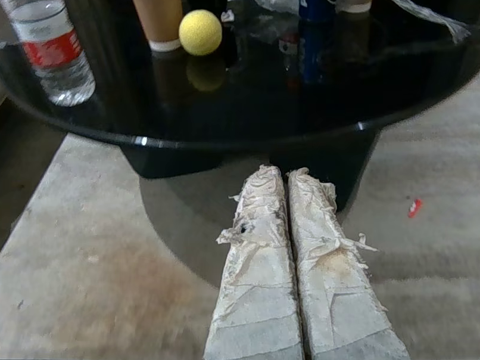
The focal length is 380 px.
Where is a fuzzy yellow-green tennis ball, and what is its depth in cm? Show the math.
Position in the image: (200, 31)
Edge pixels: (178, 32), (221, 32)
Size in pixels = 221 − 178 = 43 px
Physical size ≈ 6.6 cm
Distance from the camera = focal length × physical size ÷ size in pixels = 380 × 6.6 ÷ 43 = 58.3 cm
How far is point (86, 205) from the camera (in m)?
1.00
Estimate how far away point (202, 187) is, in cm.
102.0
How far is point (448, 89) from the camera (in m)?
0.52
